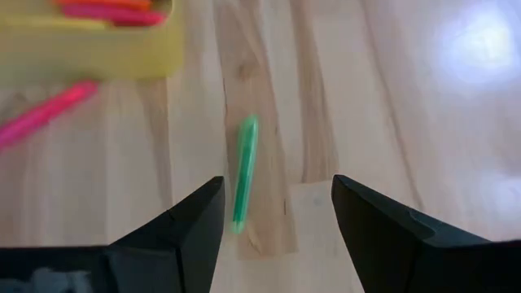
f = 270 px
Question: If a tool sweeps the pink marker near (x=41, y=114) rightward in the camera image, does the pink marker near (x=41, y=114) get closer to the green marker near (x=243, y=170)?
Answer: yes

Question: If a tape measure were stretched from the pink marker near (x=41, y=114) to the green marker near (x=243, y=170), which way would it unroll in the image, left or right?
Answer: right

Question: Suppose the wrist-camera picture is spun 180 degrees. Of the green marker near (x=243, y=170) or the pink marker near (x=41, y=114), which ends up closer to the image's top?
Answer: the green marker

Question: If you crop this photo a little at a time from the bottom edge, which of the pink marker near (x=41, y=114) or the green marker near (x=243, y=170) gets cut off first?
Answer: the green marker

